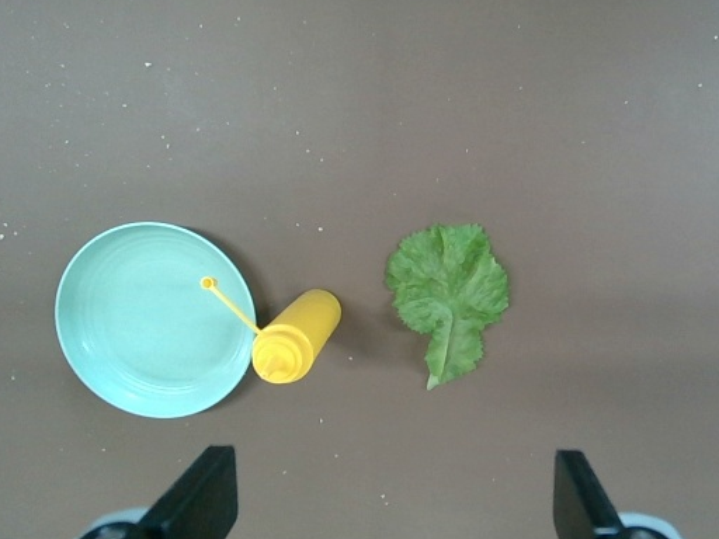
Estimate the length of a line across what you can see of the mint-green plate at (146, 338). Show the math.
True size ≈ 19.5 cm
Edge pixels: (154, 223), (154, 416)
Apparent size = 416 - 223 = 193 px
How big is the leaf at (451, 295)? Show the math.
True size ≈ 14.4 cm
Edge pixels: (425, 230), (478, 360)
Apparent size = sqrt((478 - 425)^2 + (360 - 230)^2) = 140 px
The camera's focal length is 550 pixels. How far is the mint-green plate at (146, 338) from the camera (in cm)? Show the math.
Depth = focal length * true size / apparent size = 550 * 19.5 / 193 = 55.6 cm
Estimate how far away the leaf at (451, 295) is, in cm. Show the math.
Depth = focal length * true size / apparent size = 550 * 14.4 / 140 = 56.6 cm
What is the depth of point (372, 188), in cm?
53.7
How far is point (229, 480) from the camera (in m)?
0.144
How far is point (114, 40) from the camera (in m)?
0.516
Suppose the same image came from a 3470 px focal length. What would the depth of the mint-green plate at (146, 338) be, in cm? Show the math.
Depth = focal length * true size / apparent size = 3470 * 19.5 / 193 = 350.6 cm
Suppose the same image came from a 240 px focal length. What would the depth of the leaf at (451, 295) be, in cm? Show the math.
Depth = focal length * true size / apparent size = 240 * 14.4 / 140 = 24.7 cm
